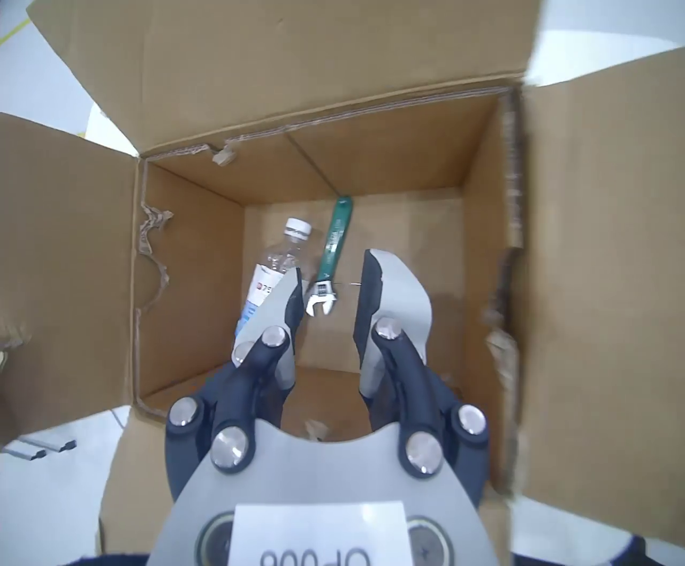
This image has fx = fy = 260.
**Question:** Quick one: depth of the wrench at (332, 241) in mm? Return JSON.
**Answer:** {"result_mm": 319}

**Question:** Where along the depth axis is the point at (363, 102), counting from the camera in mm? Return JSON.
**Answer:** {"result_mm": 158}

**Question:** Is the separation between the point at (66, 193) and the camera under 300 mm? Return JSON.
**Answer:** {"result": true}

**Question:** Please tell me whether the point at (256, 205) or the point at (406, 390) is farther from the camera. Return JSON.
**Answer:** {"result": "point at (256, 205)"}

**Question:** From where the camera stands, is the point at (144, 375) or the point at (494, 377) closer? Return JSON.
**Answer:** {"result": "point at (494, 377)"}

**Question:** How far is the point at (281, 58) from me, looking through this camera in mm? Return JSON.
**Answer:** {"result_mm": 146}

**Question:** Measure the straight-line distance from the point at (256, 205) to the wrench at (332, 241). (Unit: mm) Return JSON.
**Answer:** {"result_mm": 126}

